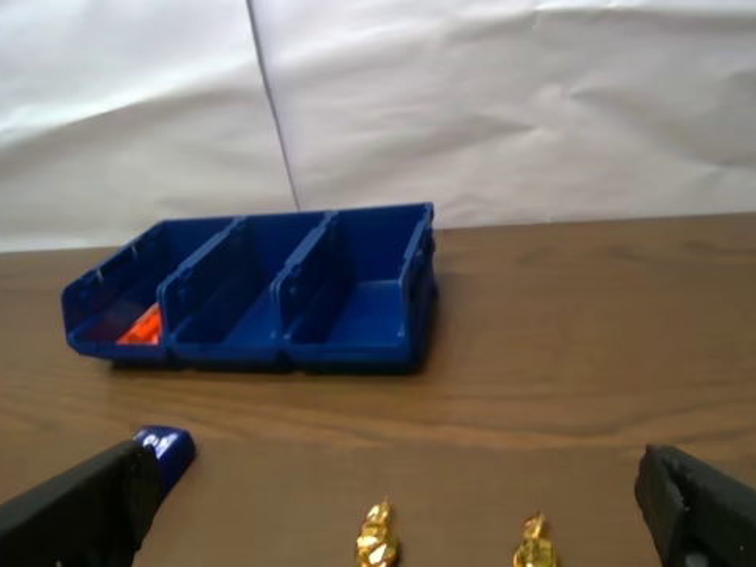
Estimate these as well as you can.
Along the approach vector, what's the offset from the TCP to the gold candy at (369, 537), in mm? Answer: 101
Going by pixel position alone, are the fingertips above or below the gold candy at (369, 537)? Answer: above
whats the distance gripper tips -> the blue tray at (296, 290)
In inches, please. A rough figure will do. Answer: 13
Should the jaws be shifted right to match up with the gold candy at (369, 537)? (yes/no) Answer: no
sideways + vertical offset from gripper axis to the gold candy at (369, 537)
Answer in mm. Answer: left by 20; down by 169
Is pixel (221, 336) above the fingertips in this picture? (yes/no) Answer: yes
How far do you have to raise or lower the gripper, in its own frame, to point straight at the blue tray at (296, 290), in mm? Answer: down by 121
